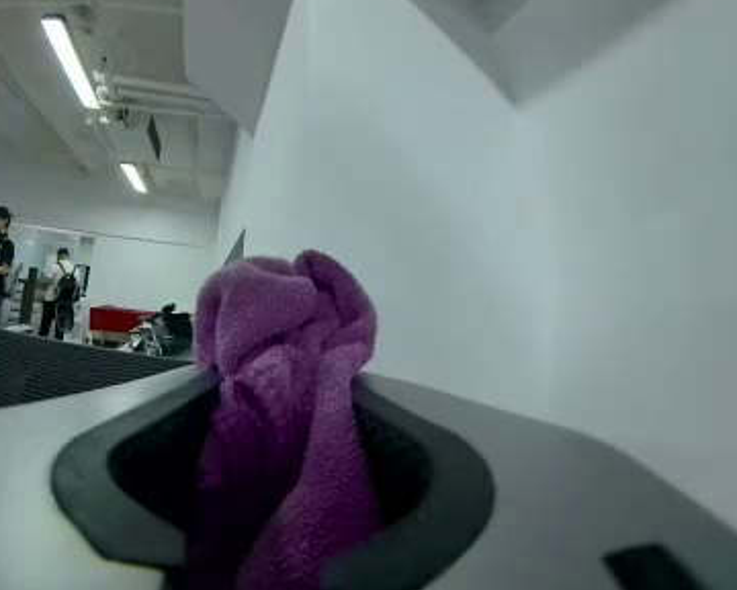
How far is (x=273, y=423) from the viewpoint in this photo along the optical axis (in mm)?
92

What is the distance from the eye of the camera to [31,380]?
0.123 m

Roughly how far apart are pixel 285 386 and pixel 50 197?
5.272m

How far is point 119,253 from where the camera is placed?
11.238 ft

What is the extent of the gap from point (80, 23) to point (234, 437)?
9.982 ft

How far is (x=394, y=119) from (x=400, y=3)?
13.8 centimetres

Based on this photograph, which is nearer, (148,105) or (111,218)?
(148,105)

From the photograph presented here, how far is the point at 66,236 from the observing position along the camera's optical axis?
3.018m

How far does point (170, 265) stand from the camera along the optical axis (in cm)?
378.3

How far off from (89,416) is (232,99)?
1.928 feet

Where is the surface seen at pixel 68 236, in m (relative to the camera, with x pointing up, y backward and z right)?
(0.631, -3.033, -4.189)

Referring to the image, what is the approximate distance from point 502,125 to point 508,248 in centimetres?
10.7

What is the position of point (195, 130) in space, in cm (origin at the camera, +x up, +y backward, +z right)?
(181.0, -273.7, -187.3)

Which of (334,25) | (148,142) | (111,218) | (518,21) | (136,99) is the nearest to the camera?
(334,25)

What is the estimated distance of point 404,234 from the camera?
0.184 metres

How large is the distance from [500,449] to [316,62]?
21.6 cm

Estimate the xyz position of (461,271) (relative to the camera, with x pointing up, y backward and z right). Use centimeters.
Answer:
(1.4, -20.3, 6.0)

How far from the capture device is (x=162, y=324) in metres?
1.691

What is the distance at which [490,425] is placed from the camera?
0.272ft

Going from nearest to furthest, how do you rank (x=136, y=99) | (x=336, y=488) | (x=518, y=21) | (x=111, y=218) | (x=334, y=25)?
(x=336, y=488) < (x=334, y=25) < (x=518, y=21) < (x=136, y=99) < (x=111, y=218)

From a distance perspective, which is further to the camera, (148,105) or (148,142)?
(148,142)

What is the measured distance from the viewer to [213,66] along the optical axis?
39.7 cm

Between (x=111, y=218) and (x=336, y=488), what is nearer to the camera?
(x=336, y=488)
